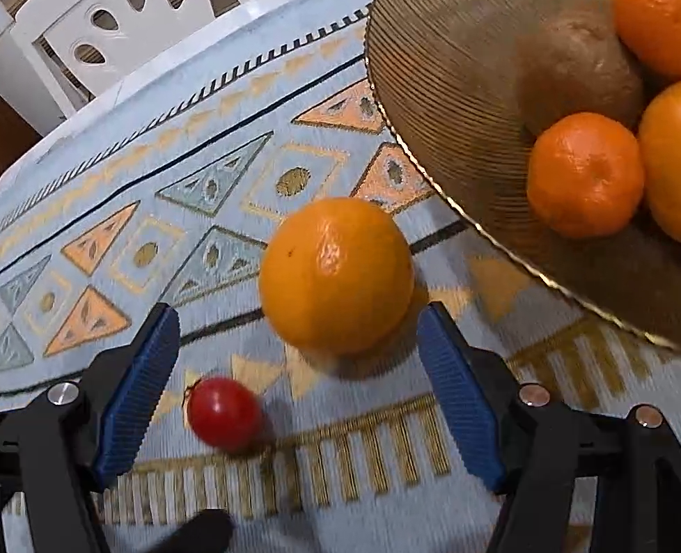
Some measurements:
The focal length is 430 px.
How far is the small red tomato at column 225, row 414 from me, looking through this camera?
approximately 14.9 centimeters
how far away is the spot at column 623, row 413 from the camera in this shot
approximately 11.5 centimeters
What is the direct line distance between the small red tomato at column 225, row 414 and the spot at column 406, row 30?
approximately 16.7 centimeters
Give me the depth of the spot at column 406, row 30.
approximately 15.6 centimeters
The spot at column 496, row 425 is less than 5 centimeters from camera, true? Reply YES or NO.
NO
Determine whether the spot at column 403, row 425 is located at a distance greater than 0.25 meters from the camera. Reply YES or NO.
NO
